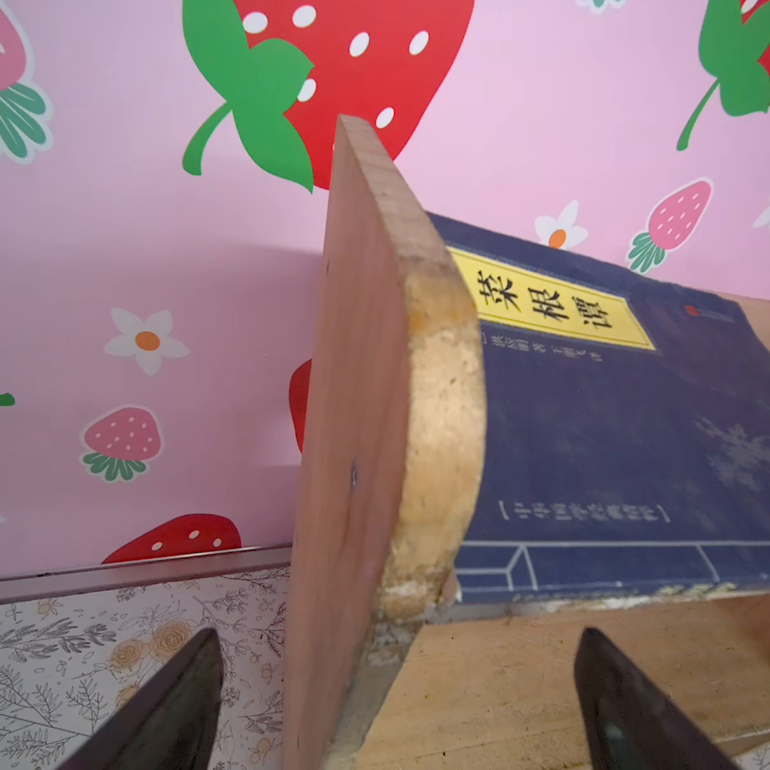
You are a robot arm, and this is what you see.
Q1. For someone opposite the camera, to bring the navy book located at [678, 474] closer to the yellow label located at [520, 298], should I say move it to your right or left?
A1. right

Q2. With the gripper at the image centre, which of its sides is less likely to bump the yellow label located at [520, 298], left or right?
A2. left

Q3. Which of the gripper's sides, right or left, faces the navy book located at [678, 474] from the wrist camera's view?
A3. right

Q4. If a gradient fades the image to black at its bottom edge, which of the navy book located at [678, 474] or the yellow label located at [520, 298] would be dimmed more?
A4. the navy book

Q5. Would the yellow label located at [520, 298] have a smaller row number than the navy book located at [678, 474] in an image array where row 0 is the top?
A5. yes

